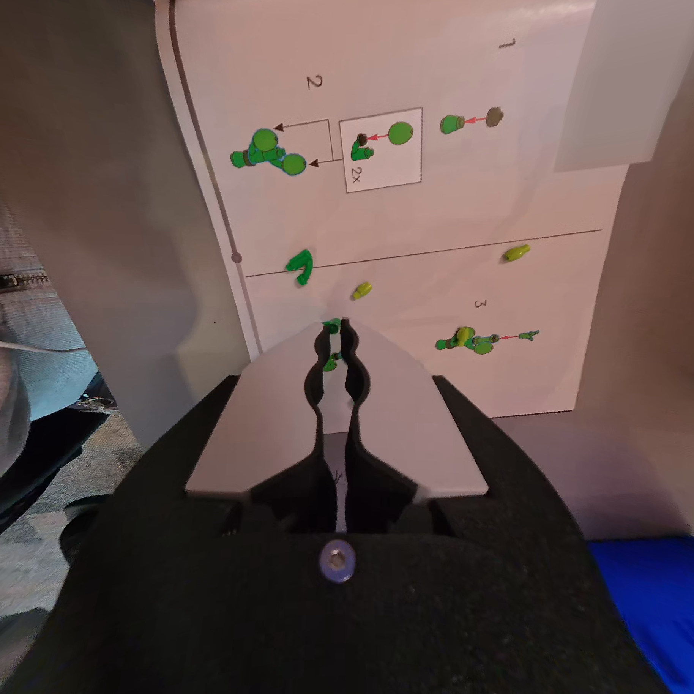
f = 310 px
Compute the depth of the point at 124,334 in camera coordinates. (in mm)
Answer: 159 mm.
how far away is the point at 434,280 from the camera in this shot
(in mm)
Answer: 148 mm.
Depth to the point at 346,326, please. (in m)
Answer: 0.119 m.
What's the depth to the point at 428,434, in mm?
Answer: 76 mm.
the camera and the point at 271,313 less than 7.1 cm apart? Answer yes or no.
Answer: No.
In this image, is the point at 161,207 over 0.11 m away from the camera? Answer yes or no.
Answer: Yes.
